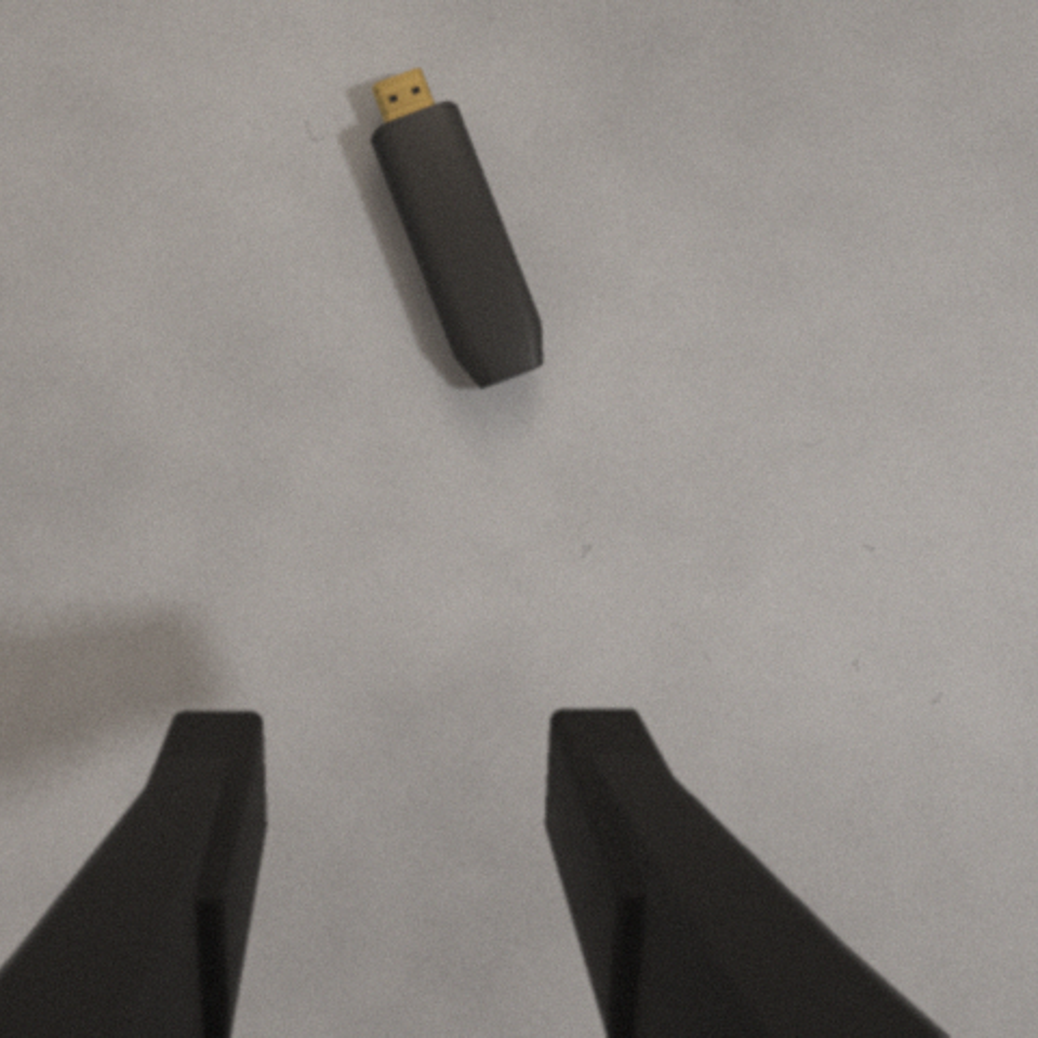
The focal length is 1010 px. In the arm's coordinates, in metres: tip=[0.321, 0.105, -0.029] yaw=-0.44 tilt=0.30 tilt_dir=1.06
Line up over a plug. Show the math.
Plug: pixel (455, 232)
Going straight down, the gripper lands at: (387, 694)
Error right in the image ≈ 0.011 m
Error up in the image ≈ 0.069 m
Image right, in the arm's axes = (cos(yaw), sin(yaw)) = (cos(-0.44), sin(-0.44)) = (0.905, -0.426)
Image up, in the arm's axes = (-sin(yaw), cos(yaw)) = (0.426, 0.905)
Move = error right * image right + error up * image up = 0.011 * (0.905, -0.426) + 0.069 * (0.426, 0.905) = (0.039, 0.058) m
New position = tip + move = (0.321, 0.105) + (0.039, 0.058) = (0.360, 0.163) m
Distance to move = sqrt(0.039^2 + 0.058^2) = 0.070 m
Lined up before moving (within 0.02 m)? 0.070 >= 0.02, so no
